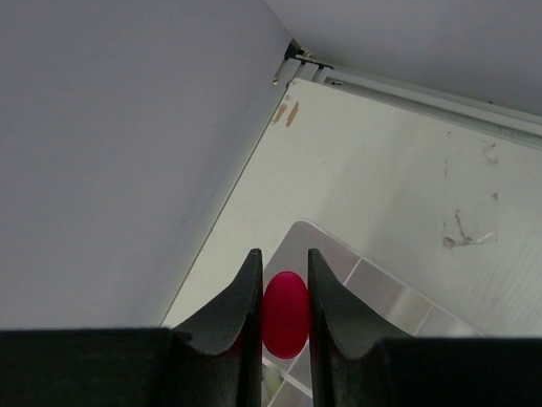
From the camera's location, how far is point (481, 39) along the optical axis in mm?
316

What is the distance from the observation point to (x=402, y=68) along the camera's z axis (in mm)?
435

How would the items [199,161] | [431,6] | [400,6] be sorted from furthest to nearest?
1. [199,161]
2. [400,6]
3. [431,6]

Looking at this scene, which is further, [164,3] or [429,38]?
[164,3]

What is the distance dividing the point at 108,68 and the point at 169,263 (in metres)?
0.244

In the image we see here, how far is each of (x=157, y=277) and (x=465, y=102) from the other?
408 mm

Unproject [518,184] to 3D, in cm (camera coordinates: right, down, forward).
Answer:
(20.8, -1.6, 33.4)

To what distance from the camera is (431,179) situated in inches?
14.83

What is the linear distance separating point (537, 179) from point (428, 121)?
11.2 centimetres

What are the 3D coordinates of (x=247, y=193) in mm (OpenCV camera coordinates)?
(-27, -12, 494)

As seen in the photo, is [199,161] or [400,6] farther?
[199,161]

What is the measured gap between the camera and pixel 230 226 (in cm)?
49.5

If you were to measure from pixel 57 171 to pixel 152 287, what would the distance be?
0.196 meters

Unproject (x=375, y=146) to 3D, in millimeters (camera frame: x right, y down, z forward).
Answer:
(108, -58, 418)

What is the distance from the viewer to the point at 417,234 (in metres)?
0.370

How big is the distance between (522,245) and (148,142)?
36.8 centimetres

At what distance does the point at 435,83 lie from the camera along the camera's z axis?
42.4cm

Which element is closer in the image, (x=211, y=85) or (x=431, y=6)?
(x=431, y=6)

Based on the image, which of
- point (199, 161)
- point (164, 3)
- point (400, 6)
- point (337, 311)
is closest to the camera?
point (337, 311)

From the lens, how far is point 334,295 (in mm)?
103

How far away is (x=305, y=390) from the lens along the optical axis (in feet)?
0.895

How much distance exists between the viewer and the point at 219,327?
84 millimetres

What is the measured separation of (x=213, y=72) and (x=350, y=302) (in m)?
0.415
